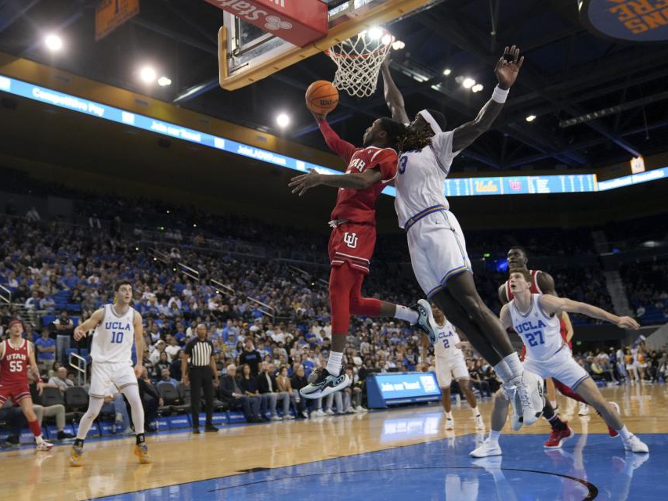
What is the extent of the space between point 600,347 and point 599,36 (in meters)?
21.9

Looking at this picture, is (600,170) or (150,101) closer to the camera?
(150,101)

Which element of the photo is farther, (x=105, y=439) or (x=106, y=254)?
(x=106, y=254)

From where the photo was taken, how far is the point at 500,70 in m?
4.28

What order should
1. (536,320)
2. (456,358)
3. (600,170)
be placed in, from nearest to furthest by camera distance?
(536,320), (456,358), (600,170)

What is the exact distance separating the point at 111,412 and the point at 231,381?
258cm

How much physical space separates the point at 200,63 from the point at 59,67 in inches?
173

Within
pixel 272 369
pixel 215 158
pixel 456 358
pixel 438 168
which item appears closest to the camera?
pixel 438 168

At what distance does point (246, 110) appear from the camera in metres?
21.6

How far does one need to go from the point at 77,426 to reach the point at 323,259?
55.3 feet

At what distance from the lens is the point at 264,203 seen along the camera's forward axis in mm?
28499

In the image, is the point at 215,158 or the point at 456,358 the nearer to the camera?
the point at 456,358

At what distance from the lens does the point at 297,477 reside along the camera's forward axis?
4912mm

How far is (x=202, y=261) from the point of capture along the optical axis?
21365 millimetres

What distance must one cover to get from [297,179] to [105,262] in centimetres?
1484

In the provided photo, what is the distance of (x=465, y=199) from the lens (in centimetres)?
3153

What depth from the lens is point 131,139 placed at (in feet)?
65.7

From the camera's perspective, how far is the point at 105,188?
23777mm

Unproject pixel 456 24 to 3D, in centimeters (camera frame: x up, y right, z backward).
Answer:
(587, 319, -1601)

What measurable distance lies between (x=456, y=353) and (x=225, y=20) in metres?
5.82

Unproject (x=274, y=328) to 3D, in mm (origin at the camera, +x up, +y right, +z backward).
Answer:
(-2196, -1680, -17226)

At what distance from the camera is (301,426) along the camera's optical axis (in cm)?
1100

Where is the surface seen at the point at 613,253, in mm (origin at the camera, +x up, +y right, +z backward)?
(-148, 15105, -33556)
